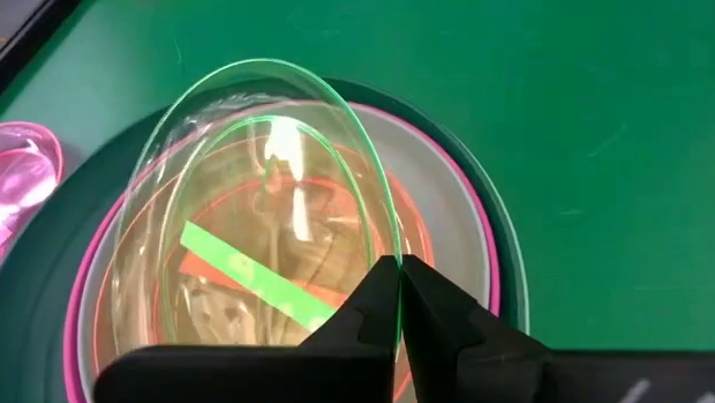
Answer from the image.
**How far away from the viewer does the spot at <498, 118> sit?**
232 millimeters

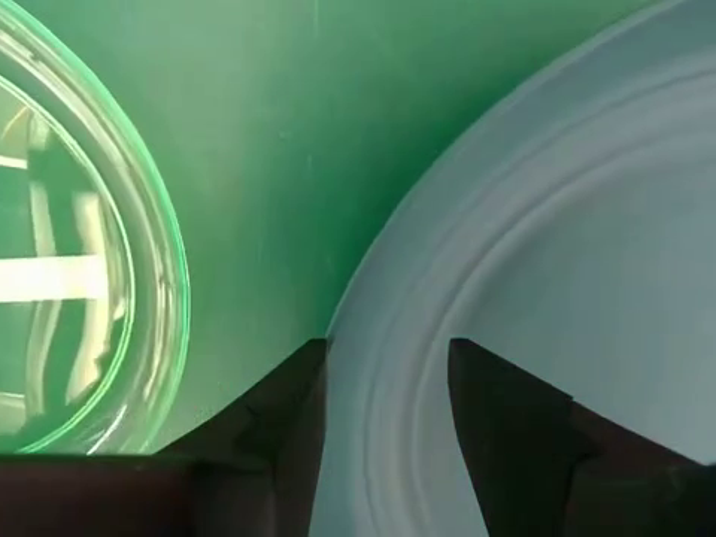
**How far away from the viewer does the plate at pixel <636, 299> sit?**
144 millimeters

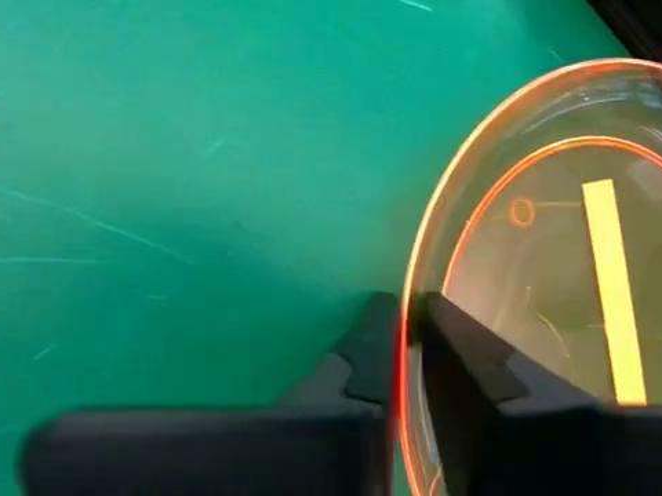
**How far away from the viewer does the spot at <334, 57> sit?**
96 millimeters

